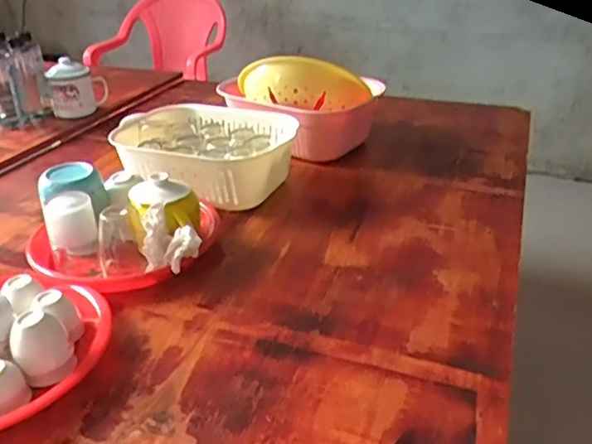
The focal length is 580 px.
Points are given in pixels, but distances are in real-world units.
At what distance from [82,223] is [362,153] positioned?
589mm

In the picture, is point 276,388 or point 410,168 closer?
point 276,388

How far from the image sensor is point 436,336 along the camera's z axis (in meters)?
0.645

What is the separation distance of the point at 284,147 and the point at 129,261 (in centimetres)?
32.2

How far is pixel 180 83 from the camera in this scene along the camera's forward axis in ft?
5.005

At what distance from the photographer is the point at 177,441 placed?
528 millimetres

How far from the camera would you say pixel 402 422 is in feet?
1.797

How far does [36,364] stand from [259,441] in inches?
9.12

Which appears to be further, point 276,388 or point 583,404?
point 583,404

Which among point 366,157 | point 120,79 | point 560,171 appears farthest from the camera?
point 560,171

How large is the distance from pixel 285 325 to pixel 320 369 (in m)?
0.082

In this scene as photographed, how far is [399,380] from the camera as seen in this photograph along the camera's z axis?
0.589 m

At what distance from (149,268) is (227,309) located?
0.122 m

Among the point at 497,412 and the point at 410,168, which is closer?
the point at 497,412

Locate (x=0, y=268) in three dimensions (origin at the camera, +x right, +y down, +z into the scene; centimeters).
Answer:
(-39.6, 6.3, 77.8)

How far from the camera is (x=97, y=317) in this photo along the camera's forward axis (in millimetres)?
659

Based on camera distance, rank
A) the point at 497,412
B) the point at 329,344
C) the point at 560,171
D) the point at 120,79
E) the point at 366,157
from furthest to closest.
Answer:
the point at 560,171 > the point at 120,79 > the point at 366,157 > the point at 329,344 > the point at 497,412

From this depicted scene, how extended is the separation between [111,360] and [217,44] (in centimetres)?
154.3

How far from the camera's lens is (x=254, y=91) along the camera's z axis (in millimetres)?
1056

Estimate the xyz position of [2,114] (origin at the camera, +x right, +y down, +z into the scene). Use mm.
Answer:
(-624, -228, 1230)

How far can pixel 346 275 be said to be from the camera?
0.734 meters

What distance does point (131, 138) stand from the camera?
3.230ft

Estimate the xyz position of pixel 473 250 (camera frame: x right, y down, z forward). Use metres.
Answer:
(0.244, 0.039, 0.798)
